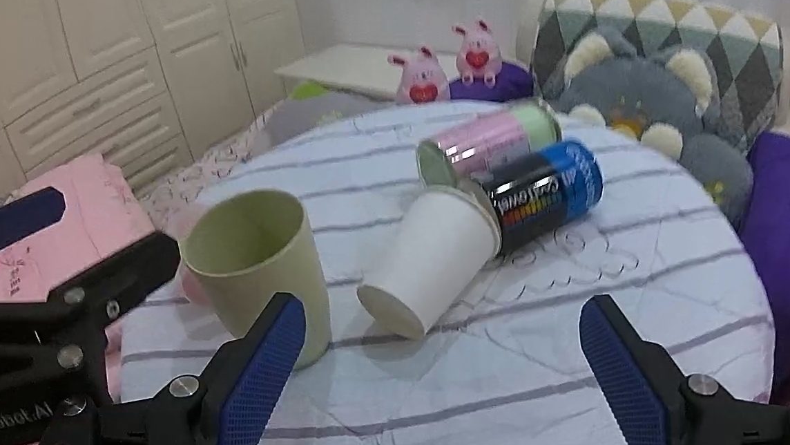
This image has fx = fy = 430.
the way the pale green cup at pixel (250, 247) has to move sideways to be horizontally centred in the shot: right.
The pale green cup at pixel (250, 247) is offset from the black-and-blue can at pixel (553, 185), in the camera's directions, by 209 mm left, 41 mm down and 55 mm back.
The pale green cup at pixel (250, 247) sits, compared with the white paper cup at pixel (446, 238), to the left in the photo.
